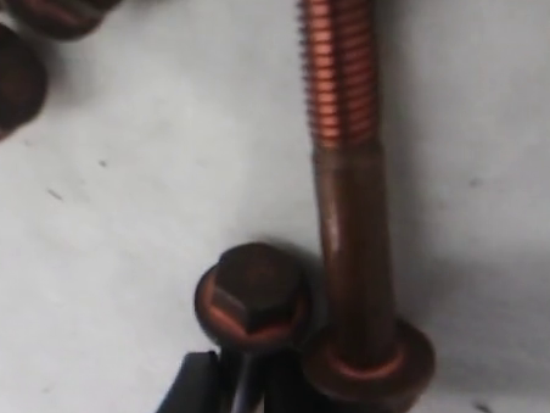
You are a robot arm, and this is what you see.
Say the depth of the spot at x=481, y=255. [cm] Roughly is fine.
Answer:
9 centimeters.
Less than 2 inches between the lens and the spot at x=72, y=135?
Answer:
Nope.
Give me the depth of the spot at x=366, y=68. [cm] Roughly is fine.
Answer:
7 centimeters.
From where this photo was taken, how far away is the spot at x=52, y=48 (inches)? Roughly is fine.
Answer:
4 inches.
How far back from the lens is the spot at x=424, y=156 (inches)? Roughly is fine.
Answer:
3 inches.
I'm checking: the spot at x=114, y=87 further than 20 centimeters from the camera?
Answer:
Nope.
